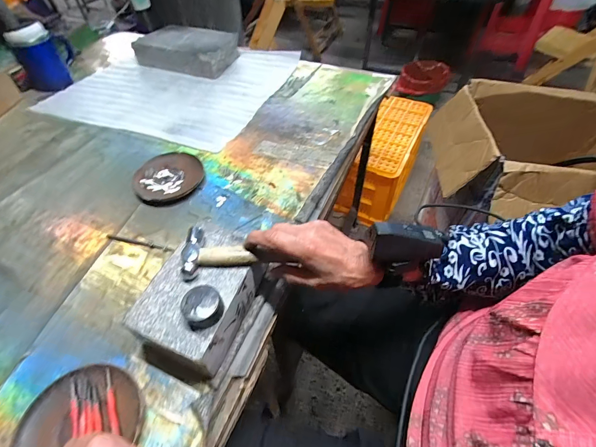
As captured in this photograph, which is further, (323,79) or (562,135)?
(323,79)

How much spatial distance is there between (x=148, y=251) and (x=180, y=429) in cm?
23.2

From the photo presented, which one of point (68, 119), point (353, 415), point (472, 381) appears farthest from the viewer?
point (353, 415)

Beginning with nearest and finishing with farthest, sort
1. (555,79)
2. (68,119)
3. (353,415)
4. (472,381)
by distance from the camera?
(472,381) < (68,119) < (353,415) < (555,79)

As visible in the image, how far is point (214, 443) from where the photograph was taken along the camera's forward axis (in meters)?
0.308

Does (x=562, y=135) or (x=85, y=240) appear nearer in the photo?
(x=85, y=240)

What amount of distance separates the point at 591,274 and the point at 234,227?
384mm

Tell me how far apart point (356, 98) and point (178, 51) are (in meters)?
0.458

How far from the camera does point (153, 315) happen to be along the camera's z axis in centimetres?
31.2

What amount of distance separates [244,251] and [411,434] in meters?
0.241

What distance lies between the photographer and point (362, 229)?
117.0 cm

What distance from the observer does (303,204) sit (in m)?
0.487

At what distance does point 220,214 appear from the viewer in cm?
47.8

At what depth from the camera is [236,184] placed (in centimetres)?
51.9

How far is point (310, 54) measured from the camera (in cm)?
222.7

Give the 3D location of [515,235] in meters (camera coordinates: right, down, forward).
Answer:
(0.227, 0.012, 0.323)

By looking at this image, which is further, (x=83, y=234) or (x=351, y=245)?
(x=83, y=234)

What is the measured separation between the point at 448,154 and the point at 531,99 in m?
0.210

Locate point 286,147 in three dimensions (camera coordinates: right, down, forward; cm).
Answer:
(-2.3, -14.6, 58.2)

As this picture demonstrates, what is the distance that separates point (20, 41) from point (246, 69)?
0.506 m

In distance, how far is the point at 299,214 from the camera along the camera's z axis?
0.462 metres

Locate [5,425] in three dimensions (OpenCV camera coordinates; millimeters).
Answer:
(-294, 203, 306)

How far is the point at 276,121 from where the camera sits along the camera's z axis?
0.637 m
